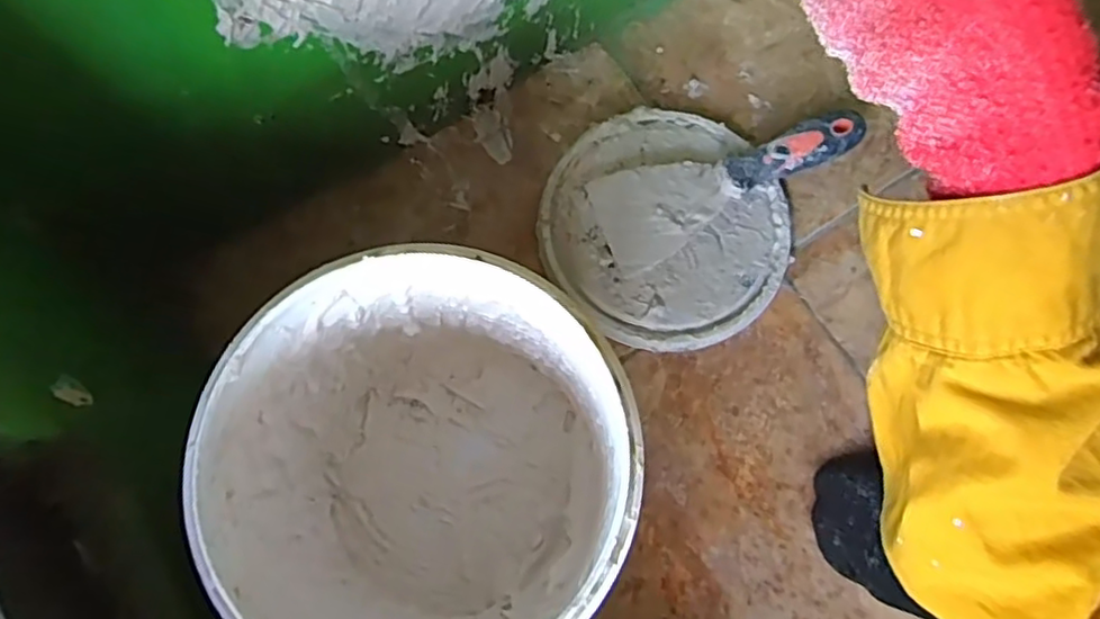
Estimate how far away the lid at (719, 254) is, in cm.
50.7
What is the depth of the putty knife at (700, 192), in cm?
50.0
